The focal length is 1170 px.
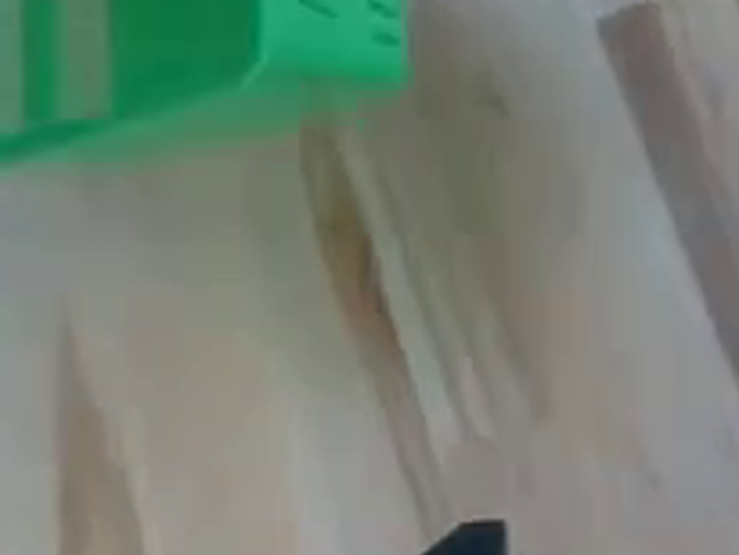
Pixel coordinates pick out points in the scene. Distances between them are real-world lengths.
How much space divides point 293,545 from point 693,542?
0.12 metres

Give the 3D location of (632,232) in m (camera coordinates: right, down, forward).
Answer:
(0.078, -0.013, 0.339)

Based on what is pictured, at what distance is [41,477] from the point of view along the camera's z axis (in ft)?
1.28

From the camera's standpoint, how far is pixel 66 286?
0.41 metres

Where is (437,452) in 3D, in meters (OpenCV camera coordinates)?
(0.021, 0.051, 0.340)

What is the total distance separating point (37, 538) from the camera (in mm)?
383

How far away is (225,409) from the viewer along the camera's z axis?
37.3 cm

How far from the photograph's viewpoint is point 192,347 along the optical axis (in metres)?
0.39

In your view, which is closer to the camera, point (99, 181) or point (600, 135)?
point (600, 135)

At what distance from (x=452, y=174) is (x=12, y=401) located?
0.16m

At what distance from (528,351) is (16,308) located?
0.18m

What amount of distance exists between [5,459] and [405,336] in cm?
13.8

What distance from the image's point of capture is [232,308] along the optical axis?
0.38 meters

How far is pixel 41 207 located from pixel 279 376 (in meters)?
0.11

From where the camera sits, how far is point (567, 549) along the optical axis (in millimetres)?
315

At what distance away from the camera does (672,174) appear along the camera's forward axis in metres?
0.34

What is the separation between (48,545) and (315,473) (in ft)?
0.29

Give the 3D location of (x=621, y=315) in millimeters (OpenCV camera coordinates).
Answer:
(73, 11, 331)

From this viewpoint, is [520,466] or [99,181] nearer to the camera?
[520,466]

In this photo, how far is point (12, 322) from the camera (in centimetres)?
41.5
